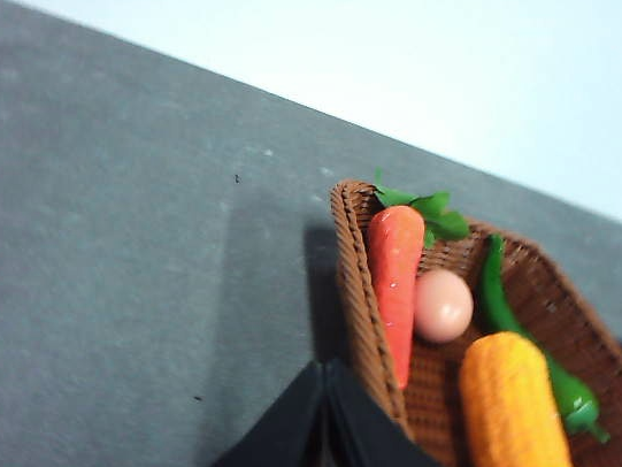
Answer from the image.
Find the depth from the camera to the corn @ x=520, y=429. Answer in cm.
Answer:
24.9 cm
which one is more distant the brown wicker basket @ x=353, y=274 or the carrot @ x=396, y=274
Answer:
The carrot
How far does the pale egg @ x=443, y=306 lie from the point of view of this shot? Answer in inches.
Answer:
13.1 in
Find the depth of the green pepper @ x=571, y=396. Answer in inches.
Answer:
11.9 in
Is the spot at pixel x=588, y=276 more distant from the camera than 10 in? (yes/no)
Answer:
Yes
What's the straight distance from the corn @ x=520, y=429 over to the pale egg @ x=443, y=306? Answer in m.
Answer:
0.099 m
